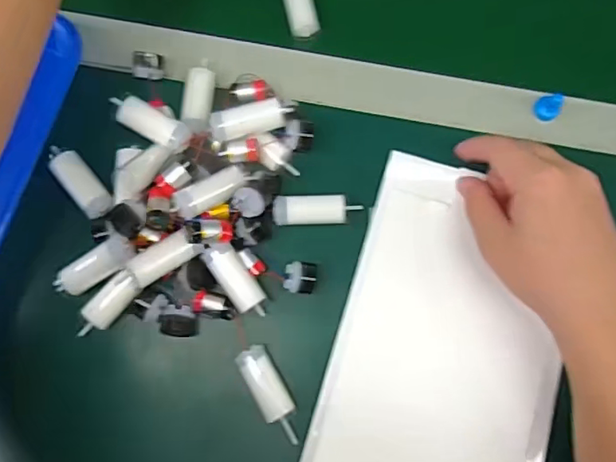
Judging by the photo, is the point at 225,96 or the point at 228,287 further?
the point at 225,96

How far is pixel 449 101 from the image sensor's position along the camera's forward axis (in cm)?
42.3

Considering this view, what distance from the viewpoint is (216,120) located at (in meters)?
0.369

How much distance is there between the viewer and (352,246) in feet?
1.309

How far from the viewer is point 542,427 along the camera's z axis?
37.1 cm

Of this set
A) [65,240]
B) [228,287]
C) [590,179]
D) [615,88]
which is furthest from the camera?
[615,88]

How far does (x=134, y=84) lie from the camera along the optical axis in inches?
16.28

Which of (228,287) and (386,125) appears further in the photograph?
(386,125)

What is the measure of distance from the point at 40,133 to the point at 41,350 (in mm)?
150

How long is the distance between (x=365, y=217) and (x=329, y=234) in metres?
0.029

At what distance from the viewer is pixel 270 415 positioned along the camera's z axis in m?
0.364

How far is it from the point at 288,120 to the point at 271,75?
0.052 meters

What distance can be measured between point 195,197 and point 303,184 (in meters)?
0.080

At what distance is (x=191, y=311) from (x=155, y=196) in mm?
81

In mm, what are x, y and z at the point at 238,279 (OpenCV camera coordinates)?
(-45, 31, 368)

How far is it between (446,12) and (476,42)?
2.04 inches

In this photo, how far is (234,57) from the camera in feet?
1.347

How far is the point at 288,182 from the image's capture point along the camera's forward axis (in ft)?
1.325

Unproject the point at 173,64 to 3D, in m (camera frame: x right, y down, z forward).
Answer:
(-0.101, -0.125, 0.416)

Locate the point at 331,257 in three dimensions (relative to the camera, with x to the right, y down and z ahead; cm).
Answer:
(1.7, 1.9, 39.9)

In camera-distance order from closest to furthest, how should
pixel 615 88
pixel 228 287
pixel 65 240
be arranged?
1. pixel 228 287
2. pixel 65 240
3. pixel 615 88

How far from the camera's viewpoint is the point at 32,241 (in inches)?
15.33

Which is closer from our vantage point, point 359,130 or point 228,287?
point 228,287
